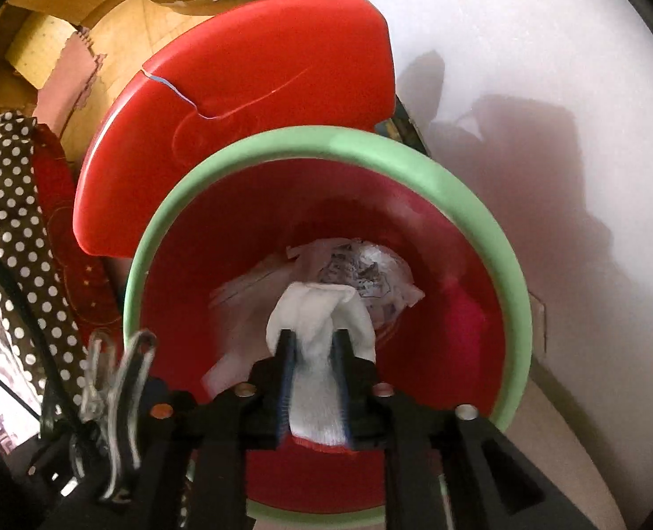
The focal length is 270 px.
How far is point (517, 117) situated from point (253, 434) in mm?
267

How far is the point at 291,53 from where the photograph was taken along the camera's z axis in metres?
0.13

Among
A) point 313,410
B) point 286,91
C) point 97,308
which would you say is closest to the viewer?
point 313,410

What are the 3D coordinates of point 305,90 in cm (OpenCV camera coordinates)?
(-1.4, -12.3, 16.4)

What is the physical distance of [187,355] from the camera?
8.14 inches

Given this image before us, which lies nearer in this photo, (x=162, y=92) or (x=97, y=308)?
(x=162, y=92)

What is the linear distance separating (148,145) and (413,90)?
372 millimetres

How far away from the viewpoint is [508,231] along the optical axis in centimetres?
27.4

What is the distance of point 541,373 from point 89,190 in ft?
1.68

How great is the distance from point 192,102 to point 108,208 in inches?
4.17

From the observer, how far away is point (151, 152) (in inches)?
6.10

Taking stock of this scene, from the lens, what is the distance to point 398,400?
7.7 centimetres

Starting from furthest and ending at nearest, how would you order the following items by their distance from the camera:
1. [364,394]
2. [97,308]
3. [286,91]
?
[97,308]
[286,91]
[364,394]

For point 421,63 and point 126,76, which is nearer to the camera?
point 421,63

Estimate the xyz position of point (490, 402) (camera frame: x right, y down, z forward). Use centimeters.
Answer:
(9.3, 7.7, 11.9)

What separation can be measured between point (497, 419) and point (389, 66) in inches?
8.89

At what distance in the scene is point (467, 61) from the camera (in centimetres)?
17.8

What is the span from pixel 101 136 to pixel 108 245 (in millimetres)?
102

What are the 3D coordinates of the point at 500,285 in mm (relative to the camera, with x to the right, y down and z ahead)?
(75, 9, 100)

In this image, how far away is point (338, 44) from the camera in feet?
0.41

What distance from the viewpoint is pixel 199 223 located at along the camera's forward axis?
0.540 feet

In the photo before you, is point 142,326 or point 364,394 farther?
point 142,326

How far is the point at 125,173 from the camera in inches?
5.98
